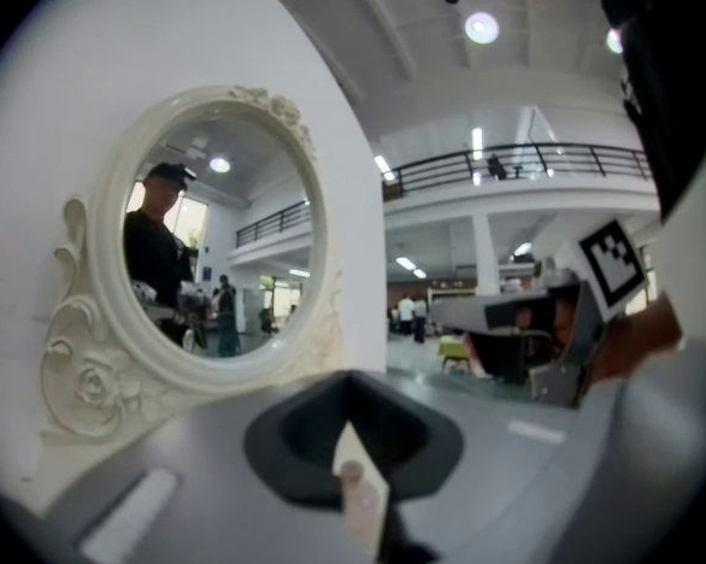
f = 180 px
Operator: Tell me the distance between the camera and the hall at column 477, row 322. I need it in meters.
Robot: 0.13
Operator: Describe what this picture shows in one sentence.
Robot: A wide-angle view from a gripper shows an ornate cream-framed oval mirror reflecting a person in dark clothes and a cap, with a large white hall and a railed upper level in the background.
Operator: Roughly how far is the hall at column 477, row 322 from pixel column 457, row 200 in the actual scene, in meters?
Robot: 5.31
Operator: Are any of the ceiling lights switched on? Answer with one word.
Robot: Yes
